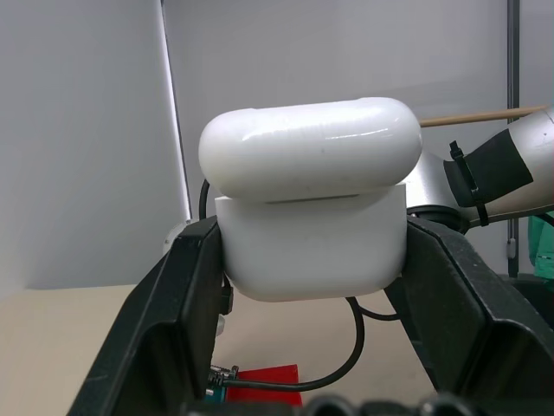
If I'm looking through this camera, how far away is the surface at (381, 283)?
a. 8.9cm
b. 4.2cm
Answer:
a. 8.9cm
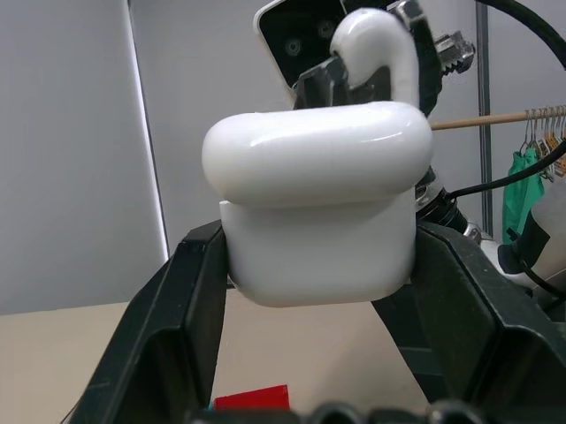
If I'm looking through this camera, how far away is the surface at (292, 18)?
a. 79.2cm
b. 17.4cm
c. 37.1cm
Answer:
b. 17.4cm
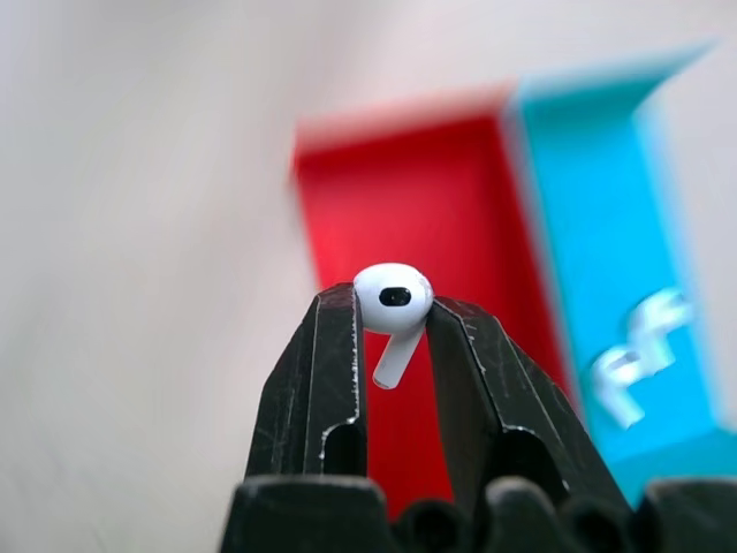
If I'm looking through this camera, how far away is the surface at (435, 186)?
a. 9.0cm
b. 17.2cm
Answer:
b. 17.2cm
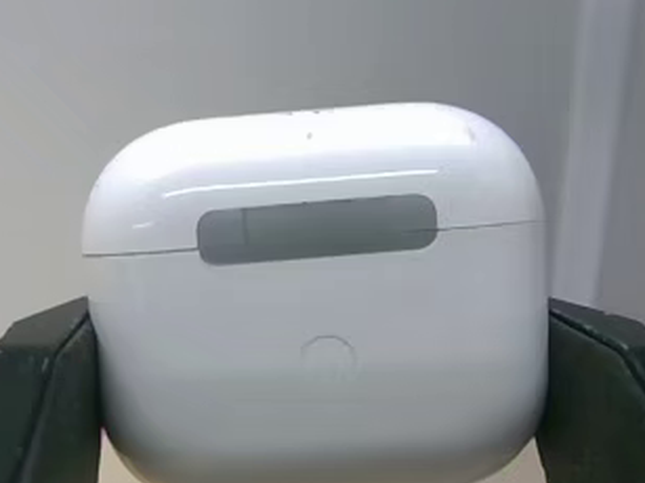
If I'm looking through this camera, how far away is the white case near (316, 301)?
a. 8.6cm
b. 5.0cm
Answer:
a. 8.6cm
